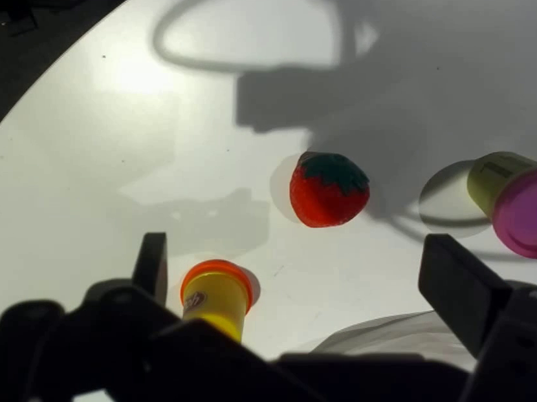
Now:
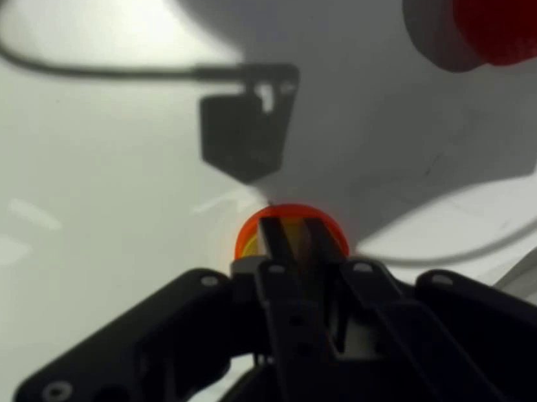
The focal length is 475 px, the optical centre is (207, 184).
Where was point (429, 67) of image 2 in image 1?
[280, 218]
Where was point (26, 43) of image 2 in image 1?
[60, 156]
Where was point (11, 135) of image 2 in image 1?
[36, 203]
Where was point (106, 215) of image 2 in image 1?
[81, 262]
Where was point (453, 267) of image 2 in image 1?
[286, 335]
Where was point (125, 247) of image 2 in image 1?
[88, 284]
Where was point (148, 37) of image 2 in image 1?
[130, 169]
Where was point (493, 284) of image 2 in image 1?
[309, 350]
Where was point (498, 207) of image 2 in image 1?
[313, 303]
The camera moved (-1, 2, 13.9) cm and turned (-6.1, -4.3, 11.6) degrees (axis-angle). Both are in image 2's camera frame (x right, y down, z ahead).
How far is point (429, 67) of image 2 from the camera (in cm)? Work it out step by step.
Match in image 1: (280, 218)
Lens distortion: small
With the camera's turn undone = (280, 218) rotated by (6.1, 4.3, -11.6) degrees = (317, 149)
Shift in x = 317 − 429 = -112 px
Pixels from centre = 317 − 207 = 110 px
Depth = (focal length × move right − pixels from centre × move ahead) ÷ shift = (475 × (-1) − 110 × 13.9) ÷ (-112) = (-475 − 1529) ÷ (-112) = -2004 ÷ (-112) = 17.9 cm
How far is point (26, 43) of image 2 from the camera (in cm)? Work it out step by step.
Match in image 1: (60, 156)
Lens distortion: small
With the camera's turn undone = (60, 156) rotated by (6.1, 4.3, -11.6) degrees = (89, 133)
Shift in y = 133 − 43 = 90 px
Pixels from centre = 133 − 184 = -51 px
Depth = (focal length × move down − pixels from centre × move ahead) ÷ shift = (475 × 2 − (-51) × 13.9) ÷ 90 = (950 − (-708.9)) ÷ 90 = 1658.9 ÷ 90 = 18.4 cm
